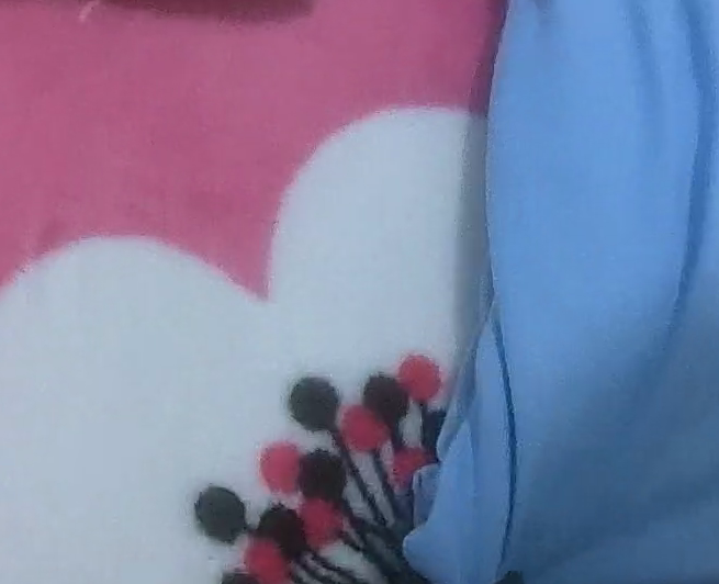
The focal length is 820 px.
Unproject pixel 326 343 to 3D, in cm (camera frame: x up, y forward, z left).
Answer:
(-1.1, 17.5, 0.7)

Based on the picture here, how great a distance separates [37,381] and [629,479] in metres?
0.126

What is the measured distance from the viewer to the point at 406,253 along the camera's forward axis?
0.626 feet

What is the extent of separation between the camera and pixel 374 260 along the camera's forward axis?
187mm

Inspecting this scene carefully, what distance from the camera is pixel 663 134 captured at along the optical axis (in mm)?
220

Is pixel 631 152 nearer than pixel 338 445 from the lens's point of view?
No

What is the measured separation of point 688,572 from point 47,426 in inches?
5.40

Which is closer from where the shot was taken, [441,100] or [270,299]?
[270,299]

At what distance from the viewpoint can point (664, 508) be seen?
17.2 centimetres

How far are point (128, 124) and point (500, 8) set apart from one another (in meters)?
0.120

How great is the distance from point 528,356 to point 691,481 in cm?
5.0

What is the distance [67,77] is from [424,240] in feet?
0.307

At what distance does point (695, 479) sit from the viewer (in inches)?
7.00

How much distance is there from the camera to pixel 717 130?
0.229 metres

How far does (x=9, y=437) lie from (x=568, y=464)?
0.112 meters

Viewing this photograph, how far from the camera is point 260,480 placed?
6.25 inches

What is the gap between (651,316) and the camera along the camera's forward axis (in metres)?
0.187

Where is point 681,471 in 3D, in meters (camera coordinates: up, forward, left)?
(-0.041, 0.177, -0.074)

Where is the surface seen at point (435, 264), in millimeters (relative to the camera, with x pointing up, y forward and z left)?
(7, 192, -18)

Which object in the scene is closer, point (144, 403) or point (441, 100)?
point (144, 403)

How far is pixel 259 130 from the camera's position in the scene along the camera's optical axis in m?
0.192
